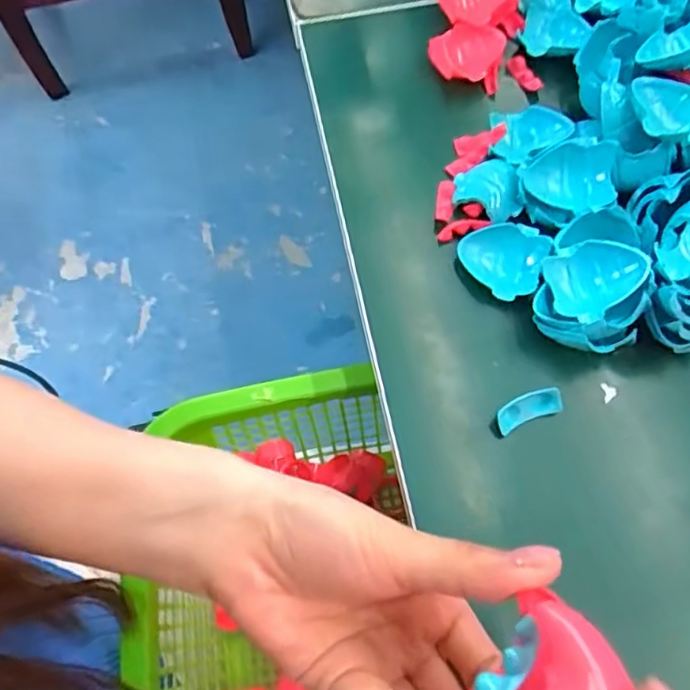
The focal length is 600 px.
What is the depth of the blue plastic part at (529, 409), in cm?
28.8
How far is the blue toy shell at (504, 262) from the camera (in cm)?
31.0
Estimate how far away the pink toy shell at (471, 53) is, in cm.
36.1
